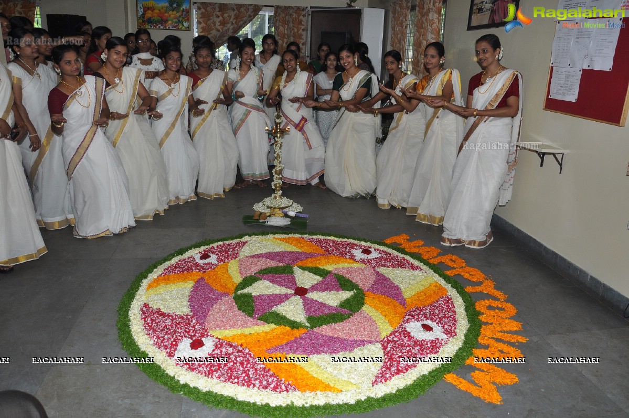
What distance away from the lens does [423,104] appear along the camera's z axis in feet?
18.1

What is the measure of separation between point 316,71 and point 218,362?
5706 millimetres

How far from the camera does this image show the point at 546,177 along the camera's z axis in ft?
14.0

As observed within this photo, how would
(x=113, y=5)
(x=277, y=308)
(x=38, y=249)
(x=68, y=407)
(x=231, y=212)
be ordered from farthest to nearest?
(x=113, y=5) → (x=231, y=212) → (x=38, y=249) → (x=277, y=308) → (x=68, y=407)

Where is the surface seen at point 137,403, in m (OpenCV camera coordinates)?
(-0.86, 0.95, 2.38)

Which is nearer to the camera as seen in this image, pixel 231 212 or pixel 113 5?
pixel 231 212

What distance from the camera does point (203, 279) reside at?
363 centimetres

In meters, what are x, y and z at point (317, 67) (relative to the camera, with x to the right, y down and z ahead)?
(0.05, -2.19, 7.56)

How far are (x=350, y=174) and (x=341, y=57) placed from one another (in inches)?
54.2

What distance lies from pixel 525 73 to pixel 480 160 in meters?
0.96

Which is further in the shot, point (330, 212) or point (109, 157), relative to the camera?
point (330, 212)

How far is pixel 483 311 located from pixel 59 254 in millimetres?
3383

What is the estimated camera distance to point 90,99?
4.23m

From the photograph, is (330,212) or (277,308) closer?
(277,308)

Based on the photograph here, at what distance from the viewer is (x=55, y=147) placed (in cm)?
461

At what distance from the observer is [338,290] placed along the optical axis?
3502mm

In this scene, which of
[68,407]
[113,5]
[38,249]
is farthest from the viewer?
[113,5]

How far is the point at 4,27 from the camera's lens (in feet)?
16.1

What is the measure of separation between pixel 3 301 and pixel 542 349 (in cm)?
349

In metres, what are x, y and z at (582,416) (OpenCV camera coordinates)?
(1.32, 1.02, 2.40)

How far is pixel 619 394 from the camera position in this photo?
2.57 meters

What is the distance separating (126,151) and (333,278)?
8.38 feet

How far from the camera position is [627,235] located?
3.38 metres
